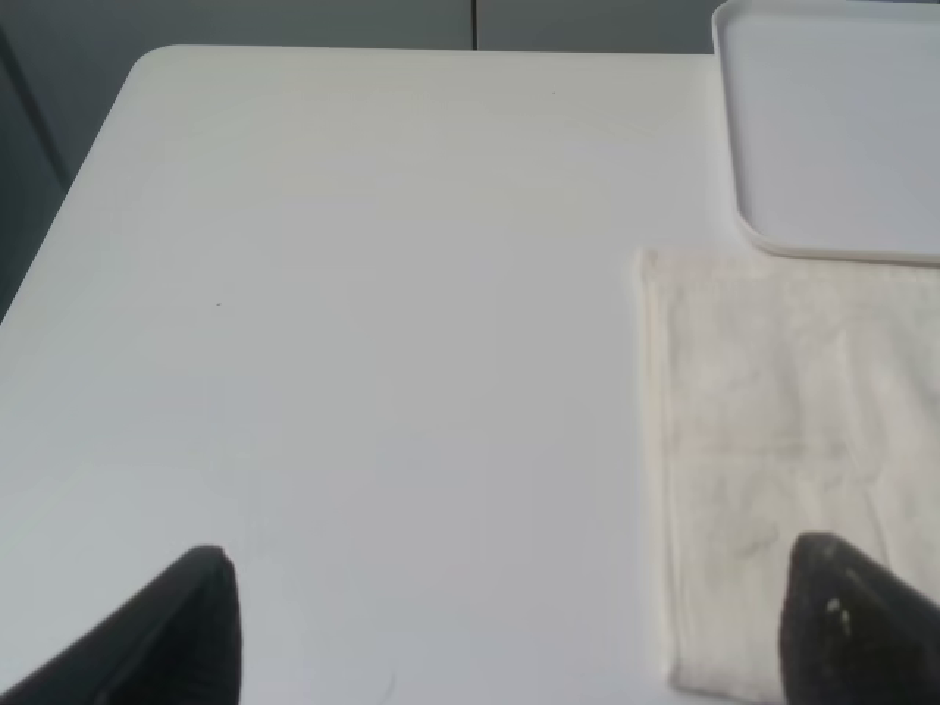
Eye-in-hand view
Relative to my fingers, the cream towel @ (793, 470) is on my right.
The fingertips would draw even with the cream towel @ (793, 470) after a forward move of 26.5 cm.
